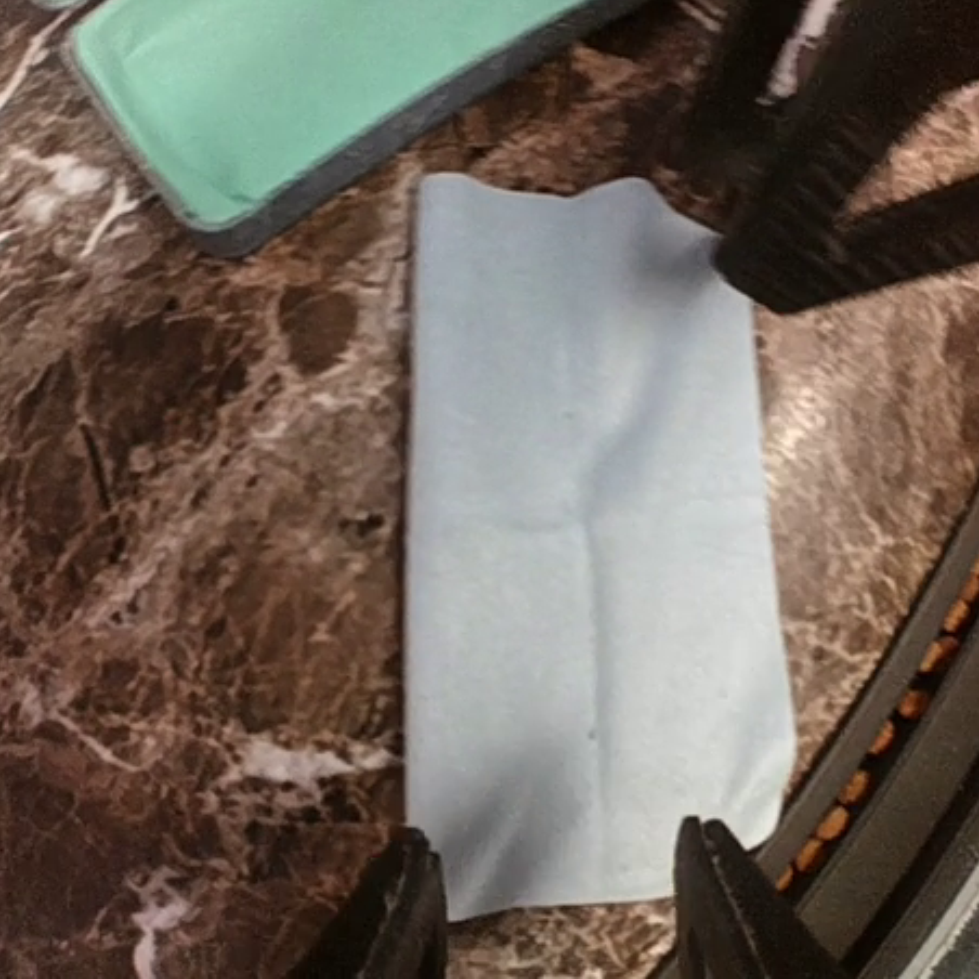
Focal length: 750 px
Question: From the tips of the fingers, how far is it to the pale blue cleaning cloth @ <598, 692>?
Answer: around 40 mm

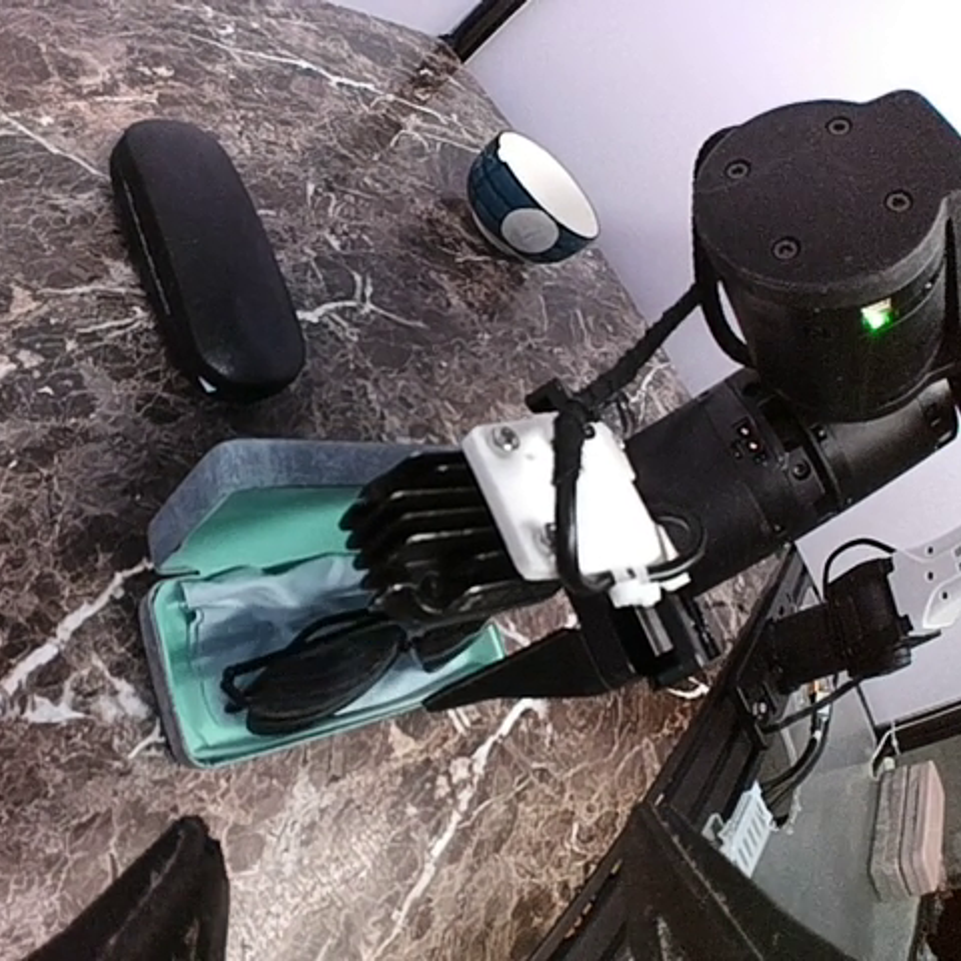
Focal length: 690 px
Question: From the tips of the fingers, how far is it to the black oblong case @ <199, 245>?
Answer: around 260 mm

